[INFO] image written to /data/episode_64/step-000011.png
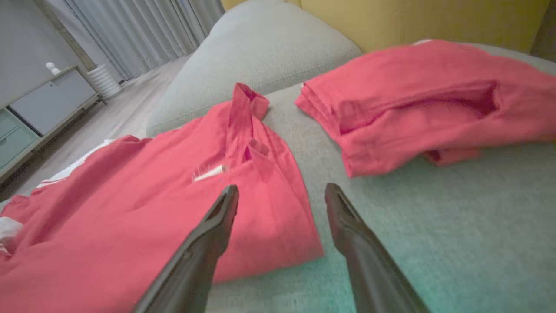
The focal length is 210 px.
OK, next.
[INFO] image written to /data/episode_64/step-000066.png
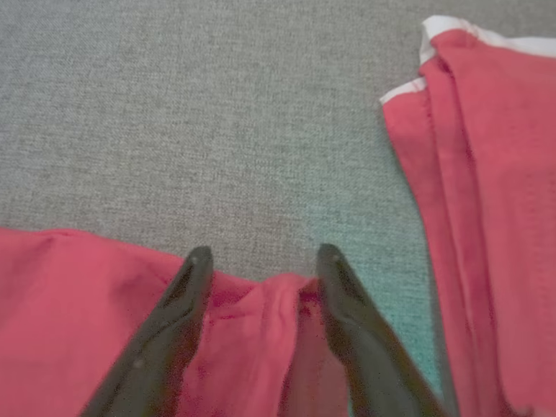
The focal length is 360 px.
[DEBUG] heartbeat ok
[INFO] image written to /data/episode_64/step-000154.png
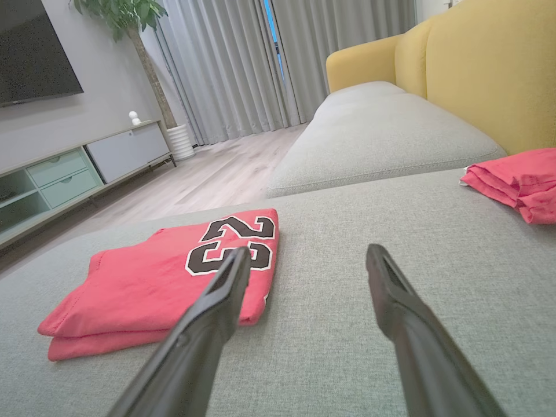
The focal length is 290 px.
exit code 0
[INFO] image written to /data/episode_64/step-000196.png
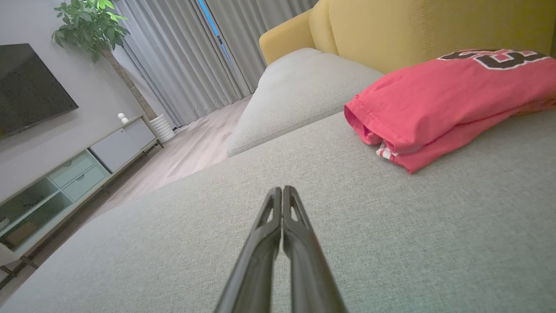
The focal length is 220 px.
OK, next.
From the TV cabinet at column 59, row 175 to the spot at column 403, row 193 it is 245.8 cm.
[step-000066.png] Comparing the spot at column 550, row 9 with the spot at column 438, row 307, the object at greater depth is the spot at column 550, row 9.
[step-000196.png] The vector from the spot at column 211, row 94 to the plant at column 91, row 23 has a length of 168.7 cm.
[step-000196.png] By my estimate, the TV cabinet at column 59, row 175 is 175.0 cm from the camera.
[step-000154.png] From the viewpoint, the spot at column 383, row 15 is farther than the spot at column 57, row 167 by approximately 101.8 cm.
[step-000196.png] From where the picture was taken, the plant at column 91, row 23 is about 258.2 cm away.
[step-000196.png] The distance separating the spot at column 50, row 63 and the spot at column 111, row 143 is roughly 108.6 cm.
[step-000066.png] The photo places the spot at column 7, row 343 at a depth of 9.8 cm.
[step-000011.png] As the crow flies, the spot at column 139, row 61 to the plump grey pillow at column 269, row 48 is 369.1 cm.
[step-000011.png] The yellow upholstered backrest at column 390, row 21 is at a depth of 37.8 cm.
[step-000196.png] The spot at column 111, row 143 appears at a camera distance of 231.7 cm.
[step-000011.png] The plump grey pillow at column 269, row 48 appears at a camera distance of 51.5 cm.
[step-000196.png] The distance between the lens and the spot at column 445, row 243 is 15.3 cm.
